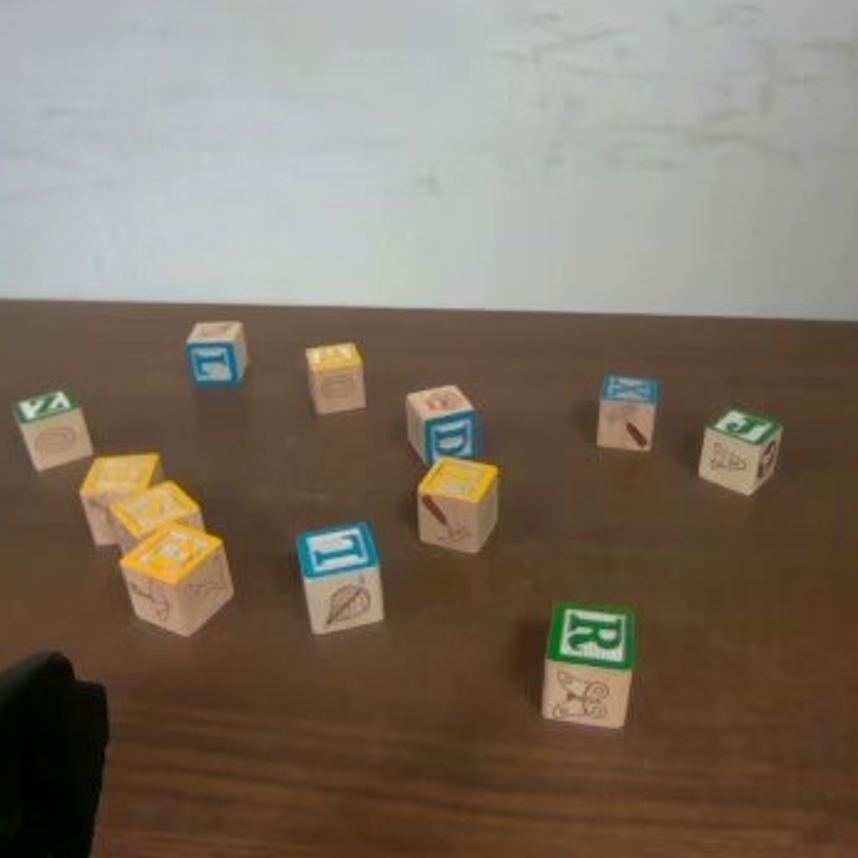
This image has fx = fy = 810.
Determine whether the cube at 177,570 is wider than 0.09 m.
nope

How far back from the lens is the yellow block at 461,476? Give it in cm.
38.7 cm or so.

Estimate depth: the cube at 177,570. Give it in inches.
It's about 13.0 in away.

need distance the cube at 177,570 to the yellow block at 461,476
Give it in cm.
About 13.3 cm, straight-line.

